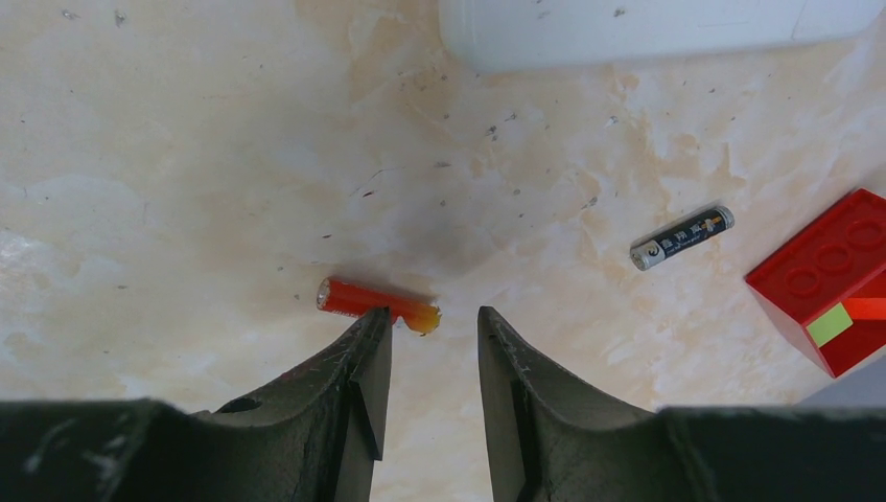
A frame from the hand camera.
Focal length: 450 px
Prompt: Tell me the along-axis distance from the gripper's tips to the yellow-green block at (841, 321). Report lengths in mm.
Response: Roughly 45 mm.

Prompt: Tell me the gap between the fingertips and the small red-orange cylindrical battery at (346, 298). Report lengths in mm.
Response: Roughly 28 mm.

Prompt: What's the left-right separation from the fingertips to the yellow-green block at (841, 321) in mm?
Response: 217 mm to the right.

